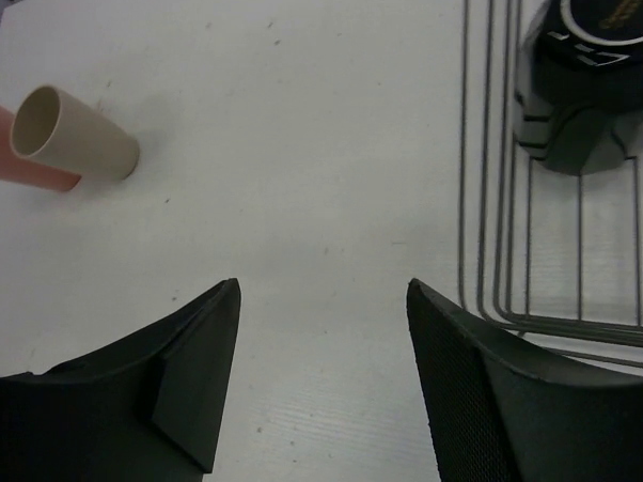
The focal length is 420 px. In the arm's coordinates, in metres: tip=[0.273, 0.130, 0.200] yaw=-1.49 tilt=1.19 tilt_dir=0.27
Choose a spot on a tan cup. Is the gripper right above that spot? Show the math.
Tan cup: pixel (61, 134)
Spot straight below the gripper: (431, 317)
Gap right in the image: about -0.310 m
Gap up in the image: about 0.172 m
Image right, in the arm's axes = (cos(yaw), sin(yaw)) = (cos(-1.49), sin(-1.49)) = (0.081, -0.997)
Image up, in the arm's axes = (-sin(yaw), cos(yaw)) = (0.997, 0.081)
Move = gap right * image right + gap up * image up = -0.310 * (0.081, -0.997) + 0.172 * (0.997, 0.081) = (0.146, 0.323) m
Target = tip + move = (0.273, 0.130) + (0.146, 0.323) = (0.419, 0.453) m
Length of the move = sqrt(0.146^2 + 0.323^2) = 0.354 m
Lined up (within 0.02 m)? 0.354 >= 0.02, so no
